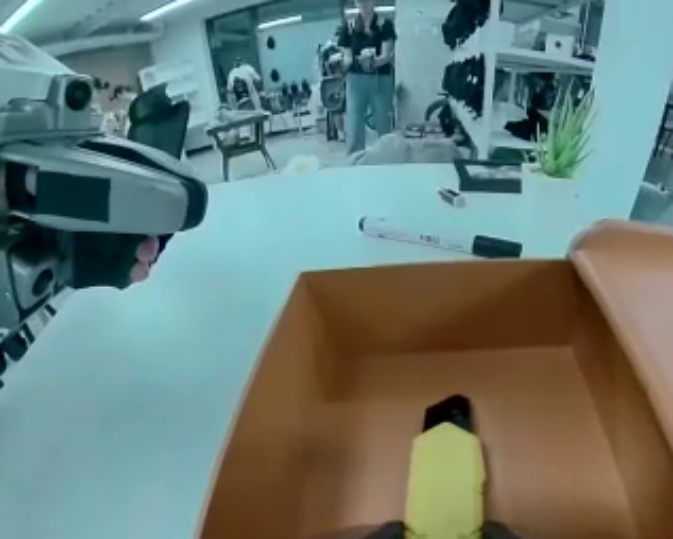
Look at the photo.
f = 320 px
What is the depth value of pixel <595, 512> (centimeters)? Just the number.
7.0

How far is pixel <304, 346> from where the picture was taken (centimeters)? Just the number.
14.4

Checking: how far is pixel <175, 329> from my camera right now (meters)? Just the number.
0.248

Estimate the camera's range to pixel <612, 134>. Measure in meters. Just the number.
1.036

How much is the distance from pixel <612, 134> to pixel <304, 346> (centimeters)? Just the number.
155.9

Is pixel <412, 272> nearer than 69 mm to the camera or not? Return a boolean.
false

